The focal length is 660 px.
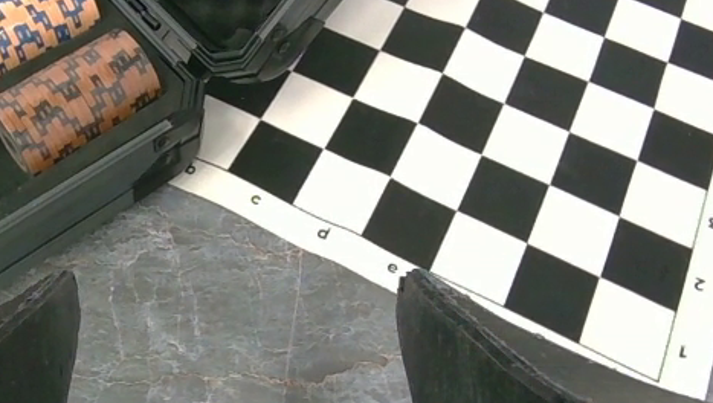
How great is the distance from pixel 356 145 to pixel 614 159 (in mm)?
137

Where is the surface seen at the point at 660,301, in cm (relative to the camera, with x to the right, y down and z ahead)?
(14.2, 4.8, 34.1)

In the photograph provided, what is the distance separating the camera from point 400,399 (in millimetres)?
298

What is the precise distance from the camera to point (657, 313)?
1.107 ft

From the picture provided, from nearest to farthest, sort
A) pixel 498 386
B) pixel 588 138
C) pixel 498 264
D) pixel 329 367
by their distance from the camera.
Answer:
pixel 498 386, pixel 329 367, pixel 498 264, pixel 588 138

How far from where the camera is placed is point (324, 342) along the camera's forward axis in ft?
0.992

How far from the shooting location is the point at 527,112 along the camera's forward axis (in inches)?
14.87

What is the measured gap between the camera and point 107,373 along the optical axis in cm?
27.8

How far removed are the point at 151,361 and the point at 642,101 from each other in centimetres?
29.7

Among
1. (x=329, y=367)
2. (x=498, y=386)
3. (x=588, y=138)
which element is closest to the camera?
(x=498, y=386)

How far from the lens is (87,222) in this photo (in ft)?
0.931

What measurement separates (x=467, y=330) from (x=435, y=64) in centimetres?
28.9

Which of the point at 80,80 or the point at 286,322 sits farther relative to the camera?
the point at 286,322

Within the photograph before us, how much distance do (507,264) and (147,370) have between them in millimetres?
178

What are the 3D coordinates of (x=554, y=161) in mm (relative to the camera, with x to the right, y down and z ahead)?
(102, -21, 367)

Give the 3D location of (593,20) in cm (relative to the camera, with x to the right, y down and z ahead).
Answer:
(13.6, -10.6, 41.5)

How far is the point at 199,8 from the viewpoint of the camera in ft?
1.019

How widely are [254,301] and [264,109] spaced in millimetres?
105

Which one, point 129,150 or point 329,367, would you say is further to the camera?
point 329,367

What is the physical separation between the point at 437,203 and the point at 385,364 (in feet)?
0.283

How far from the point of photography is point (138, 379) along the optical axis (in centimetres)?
27.9

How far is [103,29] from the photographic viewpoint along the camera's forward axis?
29.2 centimetres
